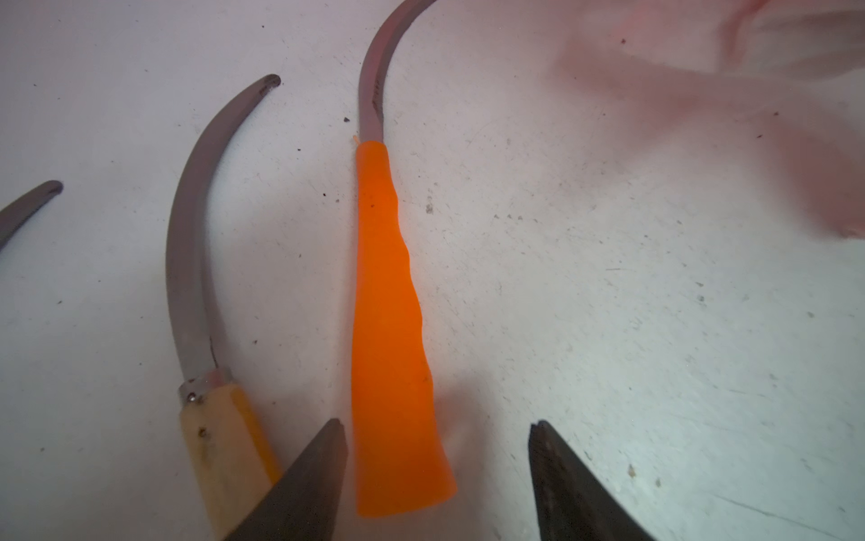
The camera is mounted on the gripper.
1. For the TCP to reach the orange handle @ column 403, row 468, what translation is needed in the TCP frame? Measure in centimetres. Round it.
left: 1 cm; down: 1 cm; back: 0 cm
